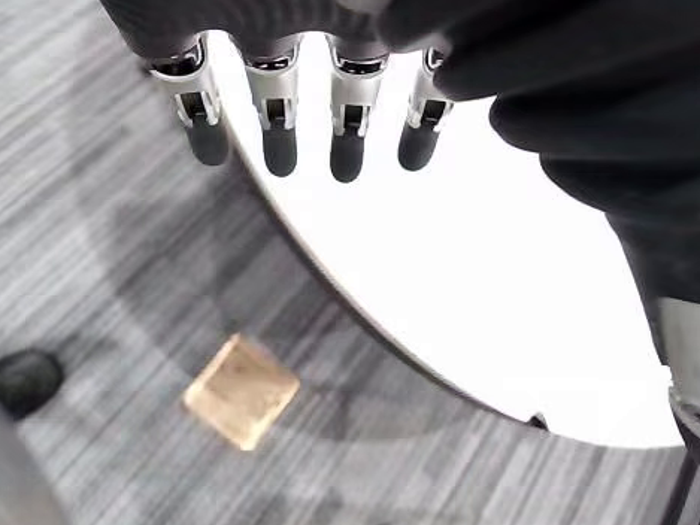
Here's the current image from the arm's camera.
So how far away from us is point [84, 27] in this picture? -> about 667 mm
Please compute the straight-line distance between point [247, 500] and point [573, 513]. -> about 511 mm
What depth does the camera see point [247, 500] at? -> about 572 mm
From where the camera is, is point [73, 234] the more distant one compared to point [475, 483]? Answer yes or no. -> no
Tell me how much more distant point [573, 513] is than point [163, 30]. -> about 621 mm
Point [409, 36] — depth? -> about 71 mm
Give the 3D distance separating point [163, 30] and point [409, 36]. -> about 50 mm
